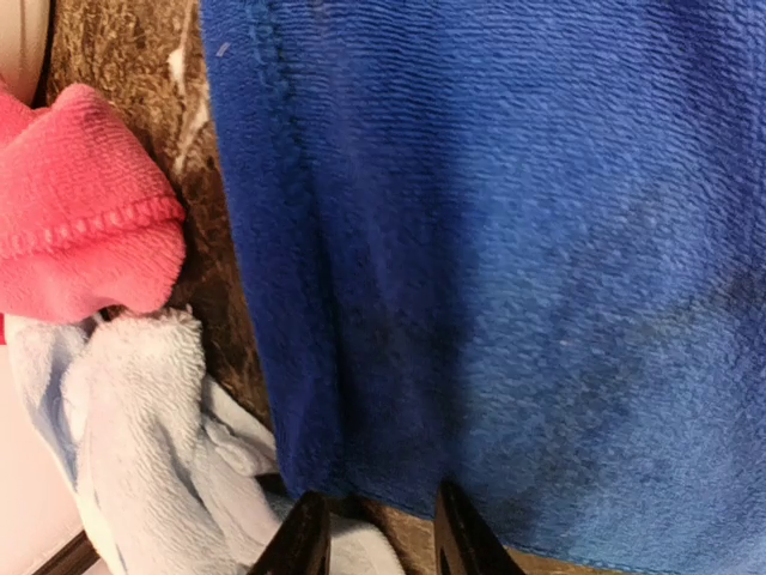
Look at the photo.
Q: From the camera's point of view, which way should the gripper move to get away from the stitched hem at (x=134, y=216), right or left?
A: right
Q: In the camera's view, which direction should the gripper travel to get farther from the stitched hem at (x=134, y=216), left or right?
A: right
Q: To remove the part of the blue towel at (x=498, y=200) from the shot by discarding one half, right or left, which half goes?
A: right
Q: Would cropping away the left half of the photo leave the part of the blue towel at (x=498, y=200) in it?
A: yes
